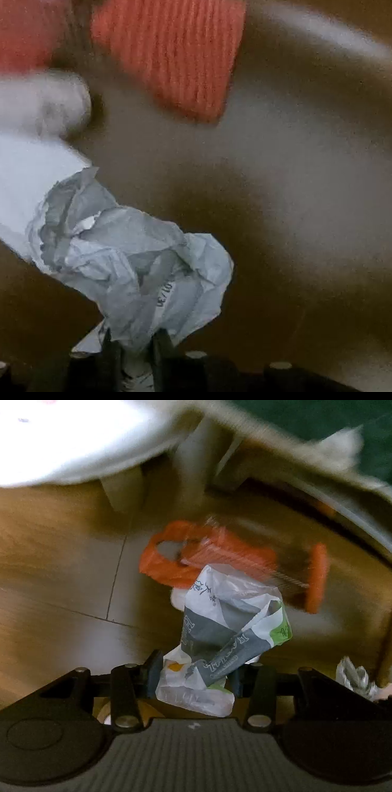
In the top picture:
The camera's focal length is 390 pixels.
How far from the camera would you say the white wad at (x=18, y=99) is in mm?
280 millimeters
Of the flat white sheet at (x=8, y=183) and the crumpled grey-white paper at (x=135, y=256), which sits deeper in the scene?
The flat white sheet
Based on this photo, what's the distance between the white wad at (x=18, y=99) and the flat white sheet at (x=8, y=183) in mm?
69 millimeters
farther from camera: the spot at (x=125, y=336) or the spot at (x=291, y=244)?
The spot at (x=291, y=244)
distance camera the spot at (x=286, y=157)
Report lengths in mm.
291 millimeters
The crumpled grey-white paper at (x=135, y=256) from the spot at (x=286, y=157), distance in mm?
199 millimeters
